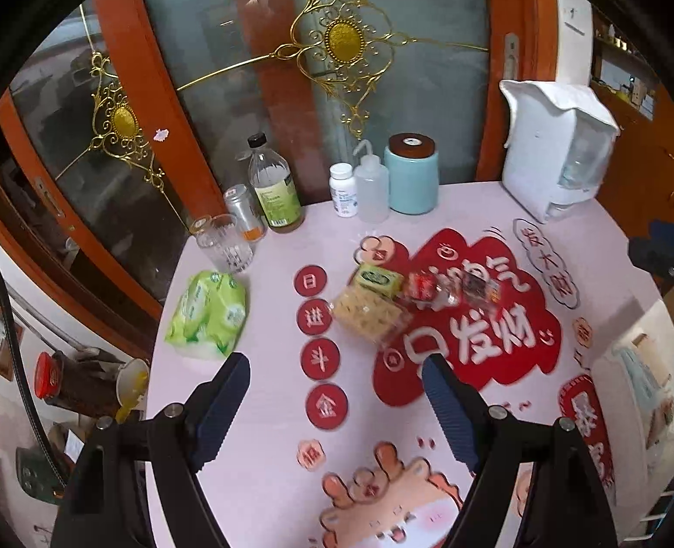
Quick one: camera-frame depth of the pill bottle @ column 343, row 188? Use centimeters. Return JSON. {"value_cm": 46.1}
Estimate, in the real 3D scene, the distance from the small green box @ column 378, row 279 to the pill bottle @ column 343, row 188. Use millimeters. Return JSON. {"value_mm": 180}
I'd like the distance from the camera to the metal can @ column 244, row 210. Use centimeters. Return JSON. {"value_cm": 45.3}
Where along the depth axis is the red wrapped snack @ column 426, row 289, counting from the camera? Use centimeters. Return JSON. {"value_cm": 36.3}
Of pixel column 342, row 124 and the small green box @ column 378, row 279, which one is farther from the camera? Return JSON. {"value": "pixel column 342, row 124"}
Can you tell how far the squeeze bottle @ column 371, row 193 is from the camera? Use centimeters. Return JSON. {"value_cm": 45.1}
